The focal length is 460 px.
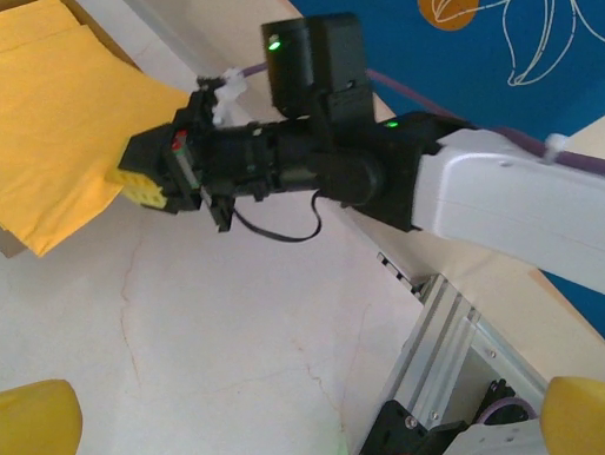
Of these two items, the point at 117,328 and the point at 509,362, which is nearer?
the point at 117,328

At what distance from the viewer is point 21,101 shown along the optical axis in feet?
1.391

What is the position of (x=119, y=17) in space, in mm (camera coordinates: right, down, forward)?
(-232, -266, 584)

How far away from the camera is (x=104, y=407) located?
39.2 centimetres

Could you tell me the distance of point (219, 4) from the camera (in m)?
0.605

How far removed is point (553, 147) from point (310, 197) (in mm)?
391

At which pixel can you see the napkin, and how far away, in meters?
(30, 113), 0.424 meters

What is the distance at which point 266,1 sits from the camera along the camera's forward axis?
0.569m

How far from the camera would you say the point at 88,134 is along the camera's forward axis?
42.9cm

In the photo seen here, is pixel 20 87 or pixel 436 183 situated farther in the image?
pixel 20 87

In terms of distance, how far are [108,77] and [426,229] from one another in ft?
1.238

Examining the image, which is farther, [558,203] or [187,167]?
[187,167]

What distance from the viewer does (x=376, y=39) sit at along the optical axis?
52.6cm

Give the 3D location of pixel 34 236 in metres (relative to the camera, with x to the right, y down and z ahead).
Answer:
(-0.204, 0.007, 0.350)

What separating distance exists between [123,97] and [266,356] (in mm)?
307

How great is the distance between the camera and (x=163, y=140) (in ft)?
1.107

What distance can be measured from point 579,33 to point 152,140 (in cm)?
39.5

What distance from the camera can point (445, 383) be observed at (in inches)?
23.44
